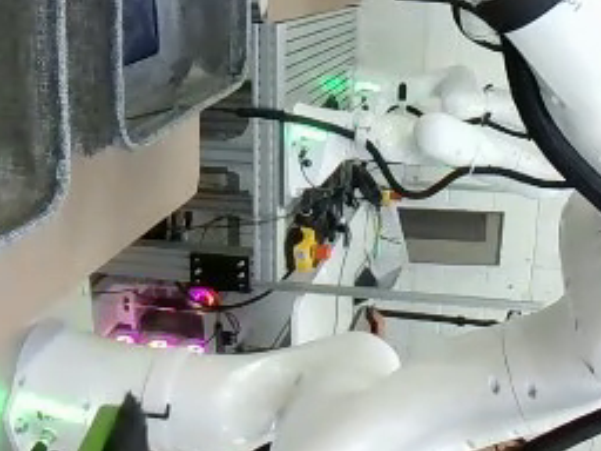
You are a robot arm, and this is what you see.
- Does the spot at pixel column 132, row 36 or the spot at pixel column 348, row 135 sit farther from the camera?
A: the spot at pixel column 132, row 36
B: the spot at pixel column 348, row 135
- B
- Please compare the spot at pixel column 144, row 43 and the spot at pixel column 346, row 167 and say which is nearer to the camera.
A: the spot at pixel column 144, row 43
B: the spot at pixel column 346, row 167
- A
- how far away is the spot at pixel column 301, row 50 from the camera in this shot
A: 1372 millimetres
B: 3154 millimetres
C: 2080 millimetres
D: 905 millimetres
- C
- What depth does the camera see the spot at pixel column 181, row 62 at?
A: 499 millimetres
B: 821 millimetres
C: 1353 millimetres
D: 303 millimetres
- B
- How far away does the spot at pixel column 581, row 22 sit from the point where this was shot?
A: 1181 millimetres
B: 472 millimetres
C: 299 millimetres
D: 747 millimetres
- B
